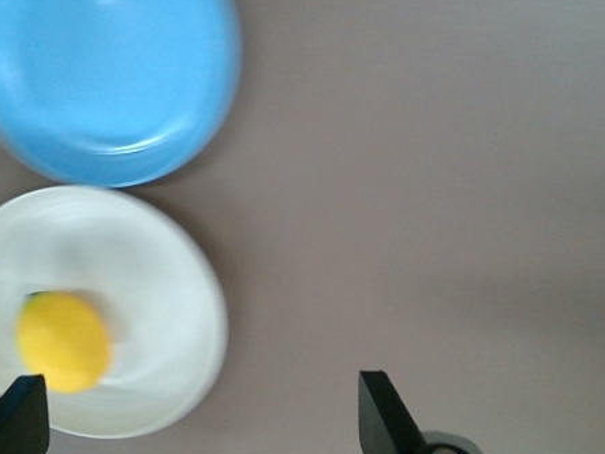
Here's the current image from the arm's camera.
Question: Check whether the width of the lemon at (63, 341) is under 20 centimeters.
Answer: Yep

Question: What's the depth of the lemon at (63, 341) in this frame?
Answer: 39.8 centimeters

